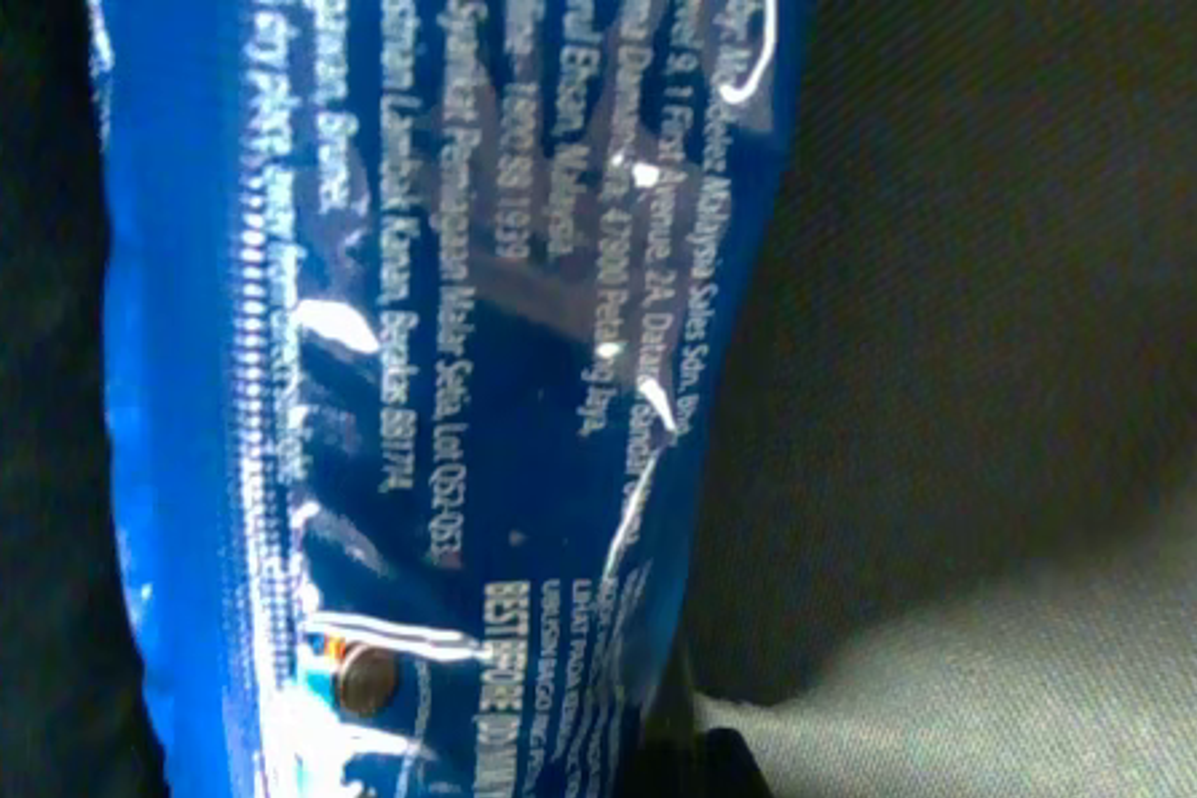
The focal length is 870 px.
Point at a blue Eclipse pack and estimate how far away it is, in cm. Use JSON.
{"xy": [440, 188], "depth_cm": 5.6}
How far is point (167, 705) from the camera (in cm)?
7.8
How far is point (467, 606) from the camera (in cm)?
7.0
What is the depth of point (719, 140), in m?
0.06
